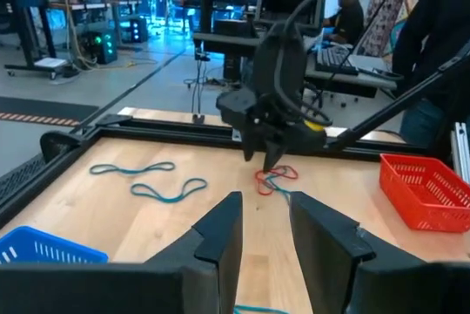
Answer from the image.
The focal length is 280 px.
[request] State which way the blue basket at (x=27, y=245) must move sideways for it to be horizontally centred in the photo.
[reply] Right
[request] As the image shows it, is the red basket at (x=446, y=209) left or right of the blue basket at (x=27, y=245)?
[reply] Right
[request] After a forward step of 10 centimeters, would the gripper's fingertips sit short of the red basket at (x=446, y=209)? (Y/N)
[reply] Y
